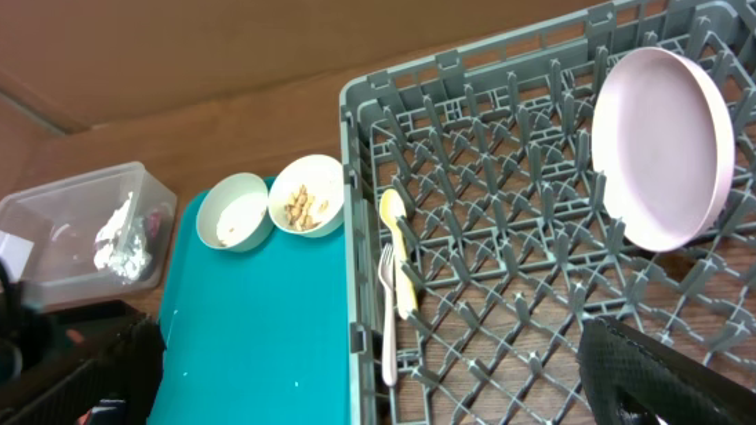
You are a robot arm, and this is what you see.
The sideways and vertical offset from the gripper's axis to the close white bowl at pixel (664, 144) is 27 cm to the right and 7 cm down.
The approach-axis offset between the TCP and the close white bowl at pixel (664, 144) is 31 cm.
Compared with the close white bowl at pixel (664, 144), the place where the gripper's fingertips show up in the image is lower.
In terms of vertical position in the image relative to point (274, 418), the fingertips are further up.
